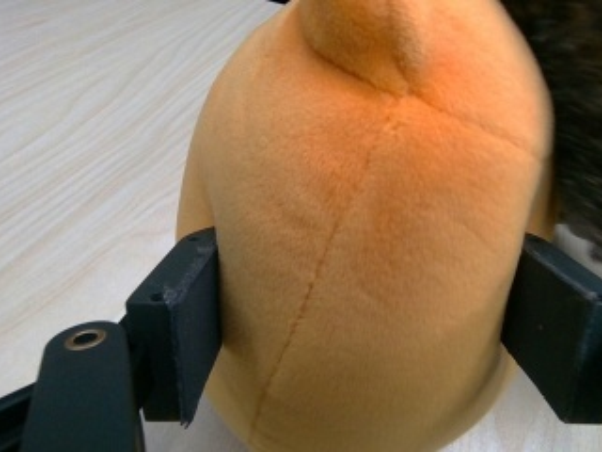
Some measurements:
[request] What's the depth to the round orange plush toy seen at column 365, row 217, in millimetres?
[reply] It's roughly 68 mm from the lens.
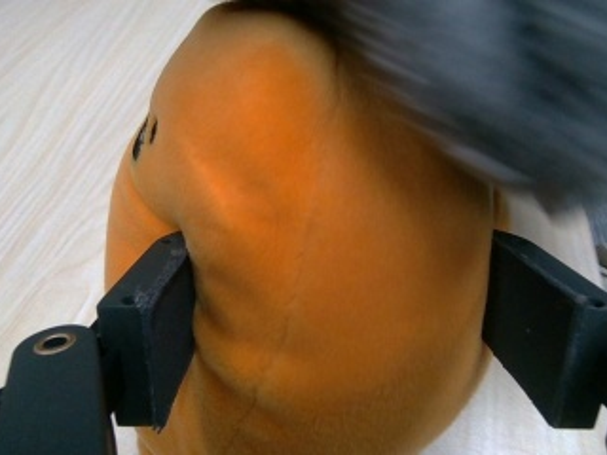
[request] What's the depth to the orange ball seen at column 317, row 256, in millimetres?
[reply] It's roughly 73 mm from the lens.
